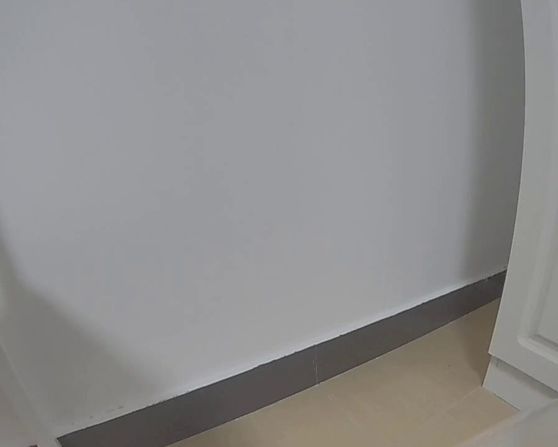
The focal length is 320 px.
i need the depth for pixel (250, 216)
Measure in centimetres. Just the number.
47.2
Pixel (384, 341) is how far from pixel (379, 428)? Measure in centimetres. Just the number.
22.2
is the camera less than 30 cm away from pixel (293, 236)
no
